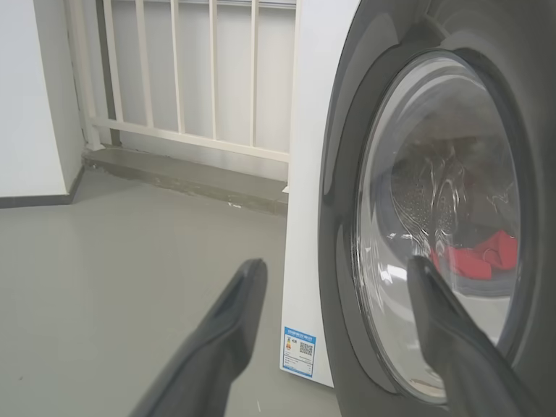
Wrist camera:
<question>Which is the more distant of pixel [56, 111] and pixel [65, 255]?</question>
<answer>pixel [56, 111]</answer>
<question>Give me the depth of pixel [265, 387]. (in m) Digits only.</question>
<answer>0.72</answer>
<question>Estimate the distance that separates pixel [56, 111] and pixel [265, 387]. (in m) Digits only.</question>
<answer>1.28</answer>
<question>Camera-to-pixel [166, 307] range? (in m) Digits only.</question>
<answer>0.96</answer>
